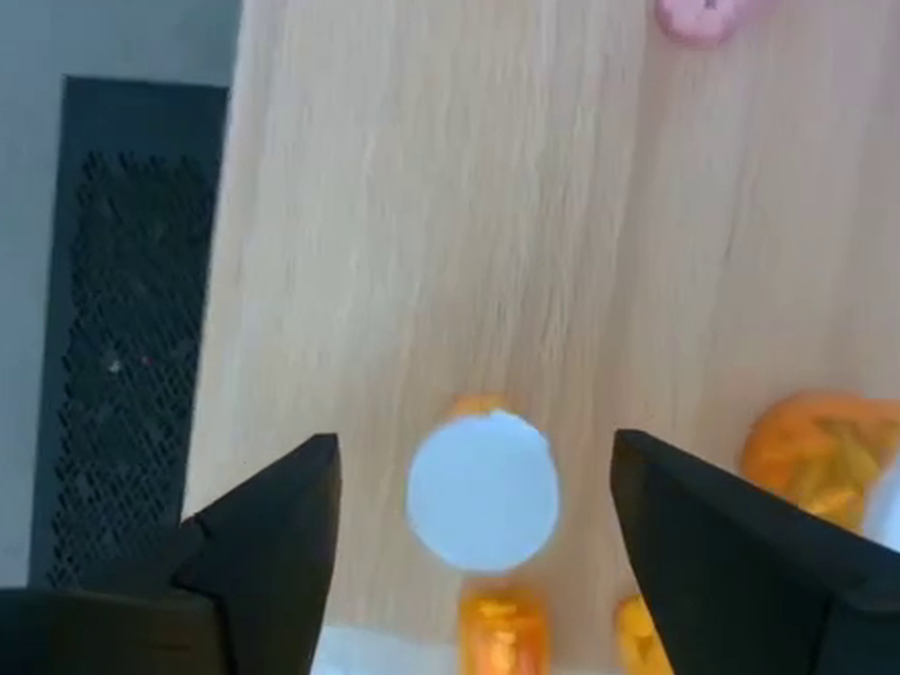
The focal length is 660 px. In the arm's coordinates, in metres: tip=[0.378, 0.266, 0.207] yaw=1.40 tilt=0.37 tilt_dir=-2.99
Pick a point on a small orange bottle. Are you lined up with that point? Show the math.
Small orange bottle: pixel (484, 491)
Going straight down, the gripper lands at: (476, 461)
Error right in the image ≈ 0.001 m
Error up in the image ≈ -0.005 m
Image right, in the arm's axes = (cos(yaw), sin(yaw)) = (cos(1.40), sin(1.40)) = (0.170, 0.985)
Image up, in the arm's axes = (-sin(yaw), cos(yaw)) = (-0.985, 0.170)
Move = error right × image right + error up × image up = 0.001 × (0.170, 0.985) + (-0.005) × (-0.985, 0.170) = (0.005, 0.000) m
Goal = tip + move = (0.378, 0.266) + (0.005, 0.000) = (0.383, 0.266) m
Distance to move = √(0.005² + 0.000²) = 0.005 m
Lined up (within 0.02 m)? 0.005 < 0.02, so yes
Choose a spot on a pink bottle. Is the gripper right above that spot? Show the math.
Pink bottle: pixel (703, 7)
Going straight down, the gripper lands at: (476, 461)
Error right in the image ≈ 0.054 m
Error up in the image ≈ 0.102 m
Image right, in the arm's axes = (cos(yaw), sin(yaw)) = (cos(1.40), sin(1.40)) = (0.170, 0.985)
Image up, in the arm's axes = (-sin(yaw), cos(yaw)) = (-0.985, 0.170)
Move = error right × image right + error up × image up = 0.054 × (0.170, 0.985) + 0.102 × (-0.985, 0.170) = (-0.091, 0.071) m
Goal = tip + move = (0.378, 0.266) + (-0.091, 0.071) = (0.287, 0.337) m
Distance to move = √((-0.091)² + 0.071²) = 0.115 m
Lined up (within 0.02 m)? 0.115 ≥ 0.02, so no
